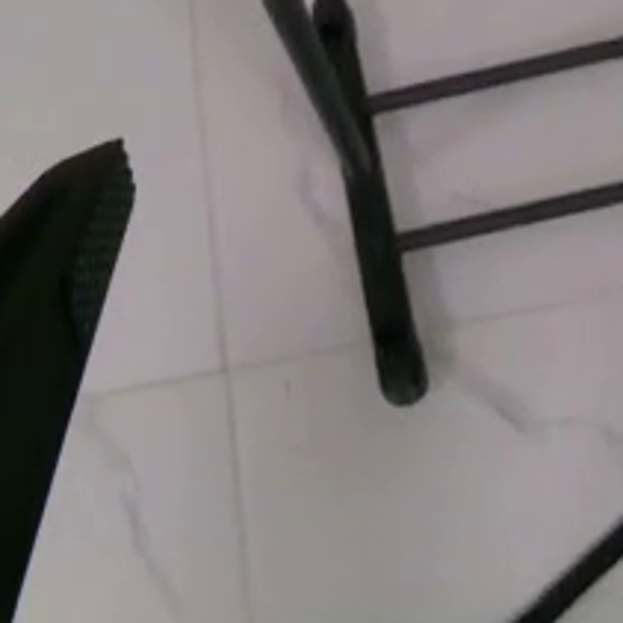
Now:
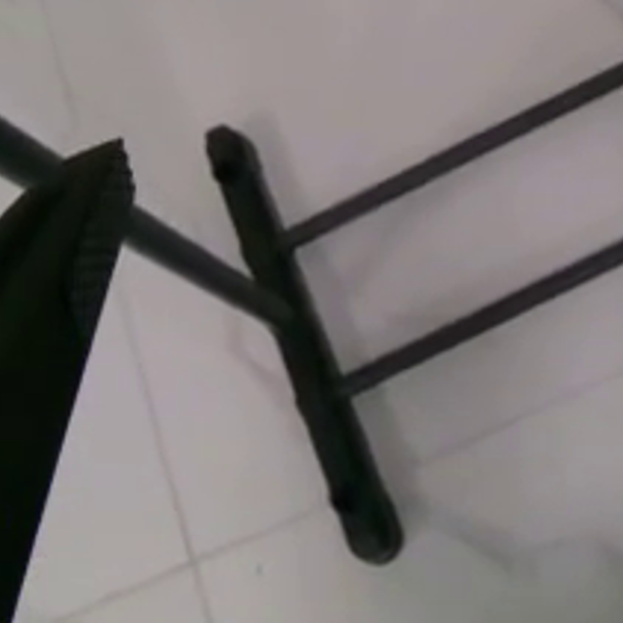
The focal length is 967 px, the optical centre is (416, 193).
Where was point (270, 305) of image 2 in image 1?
[345, 157]
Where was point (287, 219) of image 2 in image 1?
[372, 87]
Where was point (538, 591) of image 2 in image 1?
[541, 456]
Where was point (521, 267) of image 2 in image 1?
[581, 175]
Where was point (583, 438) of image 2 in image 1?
[608, 333]
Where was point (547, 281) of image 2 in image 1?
[603, 192]
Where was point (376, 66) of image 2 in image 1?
out of view
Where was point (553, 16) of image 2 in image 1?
out of view
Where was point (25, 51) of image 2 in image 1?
out of view
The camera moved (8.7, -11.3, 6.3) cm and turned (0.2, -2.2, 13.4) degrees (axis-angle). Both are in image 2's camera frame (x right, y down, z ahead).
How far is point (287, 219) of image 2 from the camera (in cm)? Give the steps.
In image 1: (372, 87)
Lens distortion: small
Without the rotation = (372, 87) rotated by (-0.2, 2.2, -13.4) degrees = (386, 99)
Parallax in y = 99 - 219 = -120 px
Pixels from centre = 99 - 193 = -94 px
Depth = (focal length * move down - pixels from centre * move ahead) / parallax = (967 * (-11.3) - (-94) * 6.3) / (-120) = (-10927.1 - (-592.2)) / (-120) = -10334.9 / (-120) = 86.1 cm
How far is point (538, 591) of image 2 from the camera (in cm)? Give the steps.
In image 1: (541, 456)
Lens distortion: small
Without the rotation = (541, 456) rotated by (-0.2, 2.2, -13.4) degrees = (637, 421)
Parallax in y = 421 - 591 = -170 px
Pixels from centre = 421 - 193 = 228 px
Depth = (focal length * move down - pixels from centre * move ahead) / parallax = (967 * (-11.3) - 228 * 6.3) / (-170) = (-10927.1 - 1436.4) / (-170) = -12363.5 / (-170) = 72.7 cm
